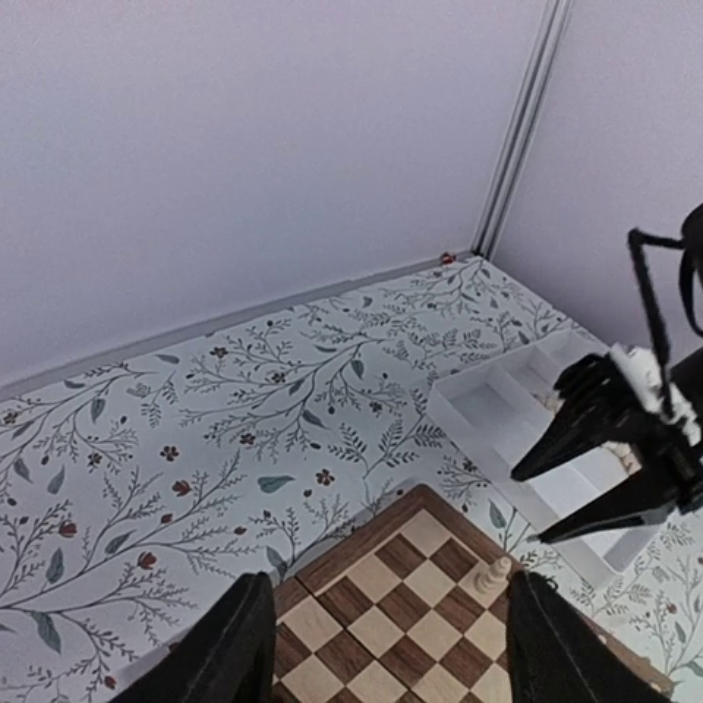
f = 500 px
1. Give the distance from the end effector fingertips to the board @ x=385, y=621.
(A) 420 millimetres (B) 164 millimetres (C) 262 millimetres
(C) 262 millimetres
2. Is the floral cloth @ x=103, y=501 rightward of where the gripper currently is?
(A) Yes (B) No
(B) No
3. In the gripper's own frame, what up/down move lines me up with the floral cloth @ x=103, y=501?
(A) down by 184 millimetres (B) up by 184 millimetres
(A) down by 184 millimetres
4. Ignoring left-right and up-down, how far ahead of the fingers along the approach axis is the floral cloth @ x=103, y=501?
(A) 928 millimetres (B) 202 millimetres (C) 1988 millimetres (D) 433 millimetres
(B) 202 millimetres
